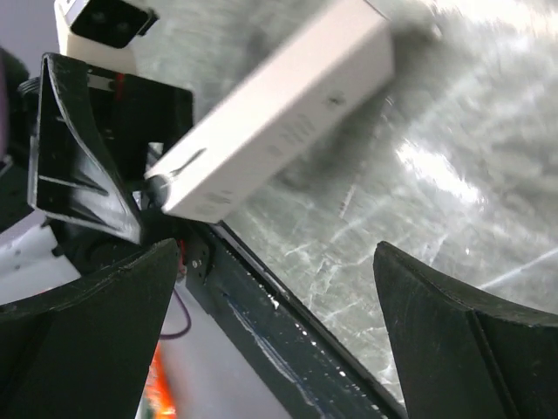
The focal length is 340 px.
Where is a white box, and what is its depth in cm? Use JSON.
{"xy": [336, 61], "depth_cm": 18.4}
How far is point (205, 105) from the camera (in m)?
0.395
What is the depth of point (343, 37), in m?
0.183
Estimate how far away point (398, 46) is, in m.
0.223
